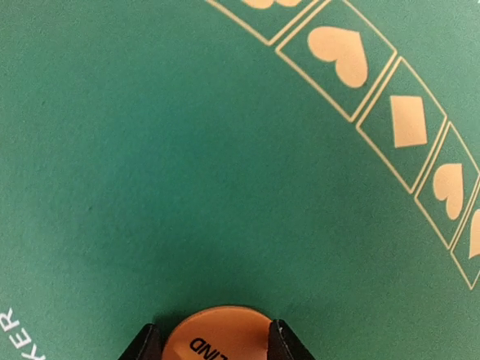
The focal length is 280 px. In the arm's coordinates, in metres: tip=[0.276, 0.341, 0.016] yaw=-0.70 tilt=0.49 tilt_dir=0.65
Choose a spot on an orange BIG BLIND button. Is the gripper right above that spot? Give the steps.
Orange BIG BLIND button: at (215, 351)
Where the gripper would land: (215, 336)
Offset right in the picture: about 0.000 m
Offset up in the picture: about -0.005 m
Picture right, in the arm's axes = (cos(yaw), sin(yaw)) = (cos(-0.70), sin(-0.70)) = (0.765, -0.644)
Picture up, in the arm's axes = (-sin(yaw), cos(yaw)) = (0.644, 0.765)
Move = offset right * picture right + offset up * picture up = 0.000 * (0.765, -0.644) + (-0.005) * (0.644, 0.765) = (-0.003, -0.004) m
New position = tip + move = (0.276, 0.341) + (-0.003, -0.004) = (0.273, 0.337) m
Length of the move = sqrt((-0.003)^2 + (-0.004)^2) = 0.005 m
Lined up (within 0.02 m)? 0.005 < 0.02, so yes
